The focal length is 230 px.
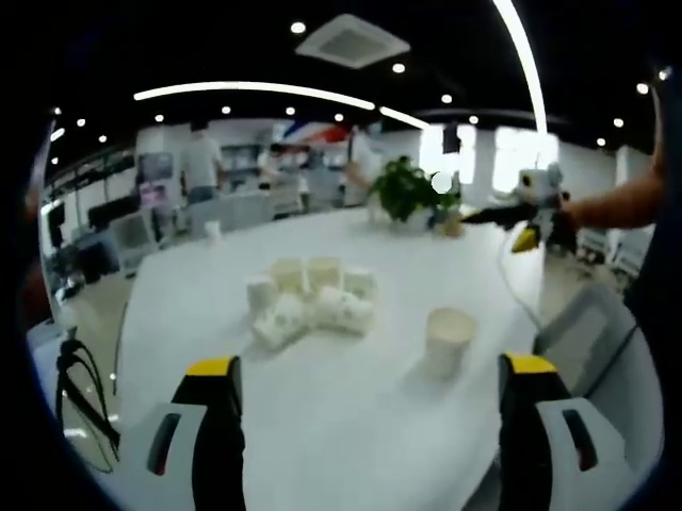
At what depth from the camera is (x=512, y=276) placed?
582mm

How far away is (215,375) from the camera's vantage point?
75 millimetres

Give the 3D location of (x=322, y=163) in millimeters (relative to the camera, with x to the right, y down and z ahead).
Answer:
(-937, -2232, 4757)

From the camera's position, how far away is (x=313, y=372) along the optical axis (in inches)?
11.35

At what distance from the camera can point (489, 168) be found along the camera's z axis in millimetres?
4245

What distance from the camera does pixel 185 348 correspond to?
0.928 ft

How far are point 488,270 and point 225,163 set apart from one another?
5.077 meters

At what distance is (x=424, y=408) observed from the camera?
23.3 centimetres

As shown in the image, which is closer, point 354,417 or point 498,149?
point 354,417

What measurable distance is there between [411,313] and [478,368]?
0.175 m

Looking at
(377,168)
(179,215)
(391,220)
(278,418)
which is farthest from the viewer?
(179,215)

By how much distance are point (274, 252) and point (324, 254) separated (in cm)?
17.4

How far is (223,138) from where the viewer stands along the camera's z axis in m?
3.611

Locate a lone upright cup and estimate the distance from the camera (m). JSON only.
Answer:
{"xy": [450, 339], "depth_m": 0.238}

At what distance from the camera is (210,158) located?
5.742 ft

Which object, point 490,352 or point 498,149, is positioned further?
point 498,149

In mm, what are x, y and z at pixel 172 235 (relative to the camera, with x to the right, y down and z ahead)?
(-2352, -320, 2034)

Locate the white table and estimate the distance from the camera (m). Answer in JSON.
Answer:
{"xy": [353, 447], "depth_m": 0.184}

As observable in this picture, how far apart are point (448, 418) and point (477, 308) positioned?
28.0 centimetres
